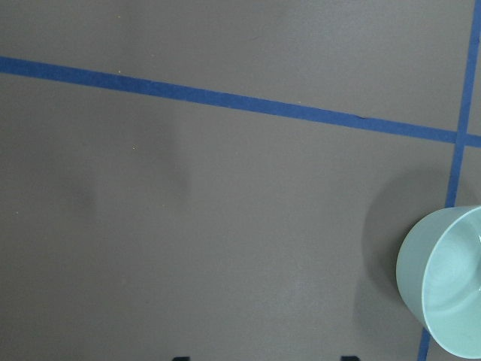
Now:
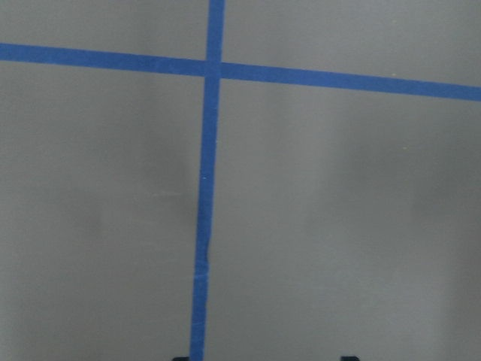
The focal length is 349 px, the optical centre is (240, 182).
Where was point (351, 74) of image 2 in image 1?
[69, 67]
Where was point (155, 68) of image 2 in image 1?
out of view
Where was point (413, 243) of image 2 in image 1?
[145, 247]
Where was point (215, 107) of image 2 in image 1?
out of view
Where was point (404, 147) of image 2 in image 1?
[133, 147]
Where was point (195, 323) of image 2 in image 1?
out of view
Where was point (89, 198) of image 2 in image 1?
out of view
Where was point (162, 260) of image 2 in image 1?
out of view
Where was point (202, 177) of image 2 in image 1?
out of view
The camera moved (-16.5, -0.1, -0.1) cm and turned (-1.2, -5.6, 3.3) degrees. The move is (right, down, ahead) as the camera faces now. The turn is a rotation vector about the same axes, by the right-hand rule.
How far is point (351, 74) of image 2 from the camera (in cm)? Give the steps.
In image 1: (69, 67)
Lens distortion: small
Corrected for the turn = (69, 67) rotated by (1.2, 5.6, -3.3) degrees = (102, 73)
Disparity in x = 102 - 351 = -249 px
Pixels from centre = 102 - 240 = -138 px
Depth = (focal length × move right - pixels from centre × move ahead) / disparity = (349 × (-16.5) - (-138) × (-0.1)) / (-249) = (-5758.5 - 13.8) / (-249) = -5772.3 / (-249) = 23.2 cm
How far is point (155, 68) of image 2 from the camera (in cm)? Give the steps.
In image 1: out of view, so can't triangulate
Estimated depth ≈ 21.6 cm
